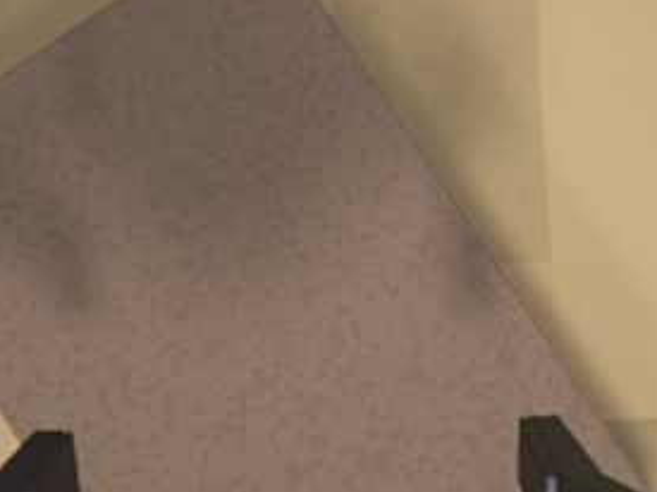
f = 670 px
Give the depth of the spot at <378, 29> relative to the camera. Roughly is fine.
17 cm
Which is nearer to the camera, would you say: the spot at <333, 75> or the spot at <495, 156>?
the spot at <333, 75>
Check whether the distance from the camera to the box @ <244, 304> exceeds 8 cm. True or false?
true
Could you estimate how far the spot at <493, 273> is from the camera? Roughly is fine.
15 cm
